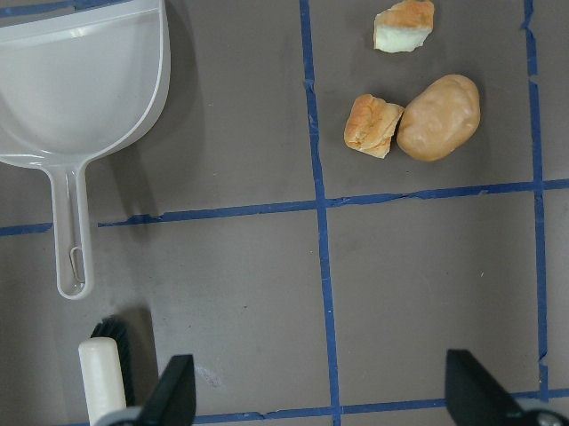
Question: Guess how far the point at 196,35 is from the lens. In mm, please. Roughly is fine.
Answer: The camera is separated from the point at 196,35 by 443 millimeters.

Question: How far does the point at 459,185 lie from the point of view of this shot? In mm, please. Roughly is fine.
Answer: From the lens, the point at 459,185 is about 450 millimeters away.

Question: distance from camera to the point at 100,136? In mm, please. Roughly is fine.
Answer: In this image, the depth of the point at 100,136 is roughly 452 millimeters.

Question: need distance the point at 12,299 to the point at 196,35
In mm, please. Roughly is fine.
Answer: Measured in 3D, the distance from the point at 12,299 to the point at 196,35 is 364 millimeters.

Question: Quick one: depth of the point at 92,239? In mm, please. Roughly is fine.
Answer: By my estimate, the point at 92,239 is 464 millimeters from the camera.

